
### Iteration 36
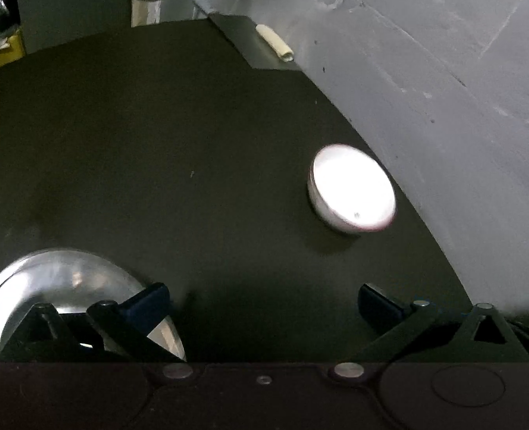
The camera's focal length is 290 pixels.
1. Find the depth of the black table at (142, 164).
Around 246 mm
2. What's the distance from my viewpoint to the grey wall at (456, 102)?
Around 227 mm
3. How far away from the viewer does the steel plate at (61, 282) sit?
Around 160 mm
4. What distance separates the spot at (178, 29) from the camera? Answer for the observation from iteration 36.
Around 372 mm
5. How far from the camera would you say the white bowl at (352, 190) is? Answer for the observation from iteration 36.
Around 254 mm

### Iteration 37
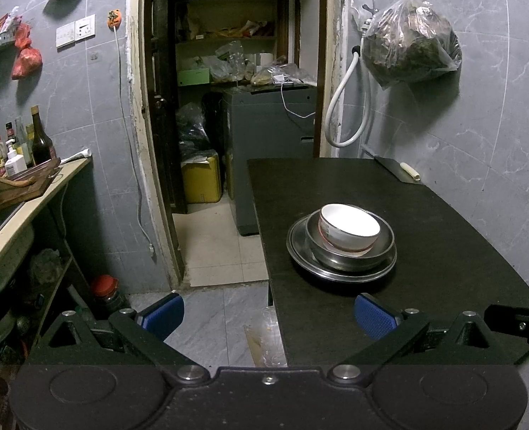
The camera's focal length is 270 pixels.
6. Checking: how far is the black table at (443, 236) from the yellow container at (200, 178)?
Around 1644 mm
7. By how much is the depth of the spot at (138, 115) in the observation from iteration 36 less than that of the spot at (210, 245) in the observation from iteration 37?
1295 mm
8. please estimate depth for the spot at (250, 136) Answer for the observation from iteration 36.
Around 296 mm
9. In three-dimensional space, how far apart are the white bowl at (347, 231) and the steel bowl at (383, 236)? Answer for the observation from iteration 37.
Around 68 mm
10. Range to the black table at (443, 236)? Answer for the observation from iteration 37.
Around 439 mm
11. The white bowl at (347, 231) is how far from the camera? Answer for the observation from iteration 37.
Around 325 mm
